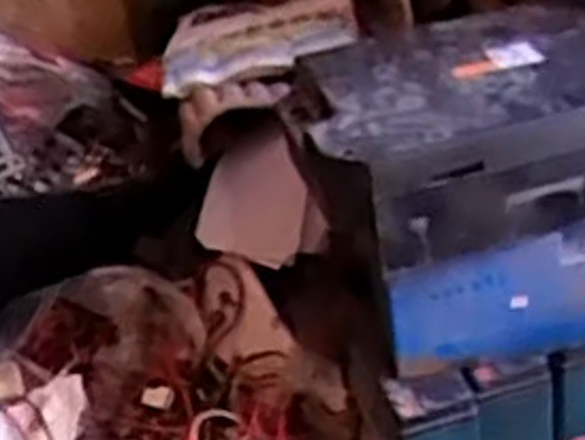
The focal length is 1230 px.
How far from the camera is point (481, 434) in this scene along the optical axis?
1110 mm

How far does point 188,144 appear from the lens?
50.48 inches

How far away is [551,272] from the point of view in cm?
106.9

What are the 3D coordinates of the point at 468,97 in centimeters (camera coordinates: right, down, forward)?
(14.7, -10.3, 102.3)

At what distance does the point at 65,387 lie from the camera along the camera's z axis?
1.279 metres

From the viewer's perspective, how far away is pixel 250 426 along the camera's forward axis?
1.188m

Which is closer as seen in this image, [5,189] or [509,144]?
[509,144]

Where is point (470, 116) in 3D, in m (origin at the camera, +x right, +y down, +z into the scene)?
(0.145, -0.085, 0.998)

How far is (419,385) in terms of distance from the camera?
105.8 centimetres

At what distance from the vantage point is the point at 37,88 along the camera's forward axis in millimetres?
1384

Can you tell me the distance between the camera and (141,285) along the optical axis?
1.281 metres

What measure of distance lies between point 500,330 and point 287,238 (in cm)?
25.3

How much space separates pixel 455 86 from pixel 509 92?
4.8 cm

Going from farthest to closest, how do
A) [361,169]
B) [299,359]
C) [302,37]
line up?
[302,37] > [299,359] > [361,169]

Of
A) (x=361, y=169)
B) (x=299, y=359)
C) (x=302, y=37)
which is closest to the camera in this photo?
(x=361, y=169)

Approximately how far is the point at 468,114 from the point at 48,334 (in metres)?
0.571

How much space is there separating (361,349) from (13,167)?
44.6 cm

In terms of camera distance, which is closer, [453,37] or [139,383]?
[453,37]

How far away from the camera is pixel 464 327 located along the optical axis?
1076 mm

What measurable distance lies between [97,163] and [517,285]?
0.540 meters

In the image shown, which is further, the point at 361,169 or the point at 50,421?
the point at 50,421

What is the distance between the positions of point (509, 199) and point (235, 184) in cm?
35.0

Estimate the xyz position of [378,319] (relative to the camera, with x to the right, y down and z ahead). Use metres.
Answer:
(0.085, 0.098, 1.211)
